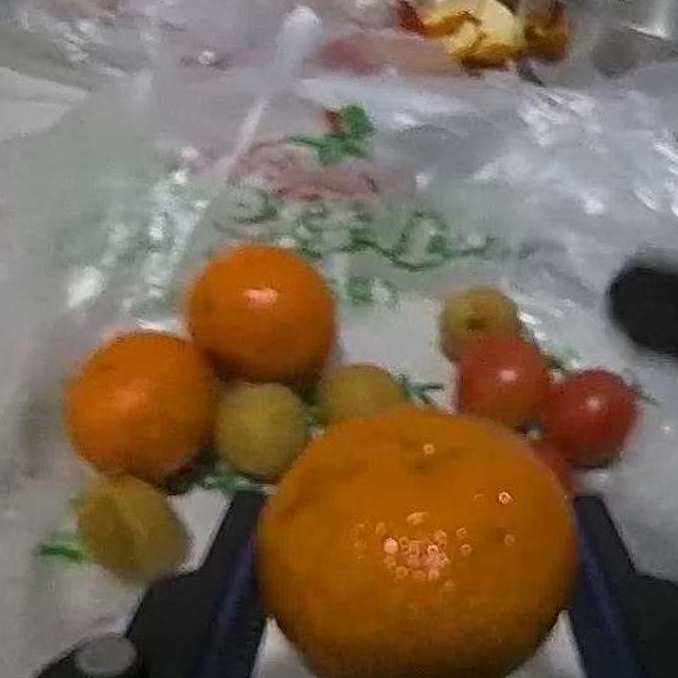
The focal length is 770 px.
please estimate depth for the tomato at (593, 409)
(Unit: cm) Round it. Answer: The tomato at (593, 409) sits about 21 cm away.
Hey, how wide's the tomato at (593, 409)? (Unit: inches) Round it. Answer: Looks like 1 in.
